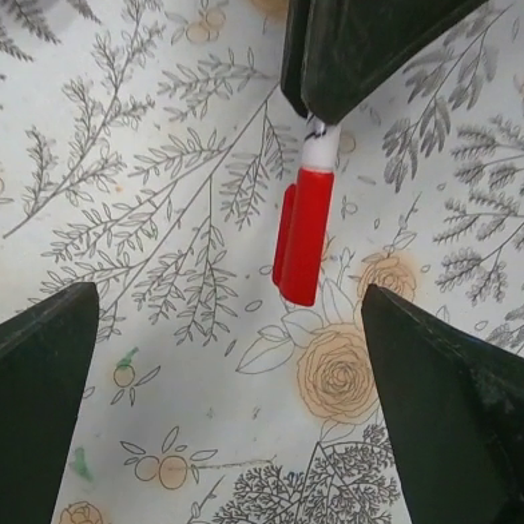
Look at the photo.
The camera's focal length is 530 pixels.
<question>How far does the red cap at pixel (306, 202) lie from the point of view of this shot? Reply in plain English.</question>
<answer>The distance between the lens and the red cap at pixel (306, 202) is 6 in.</answer>
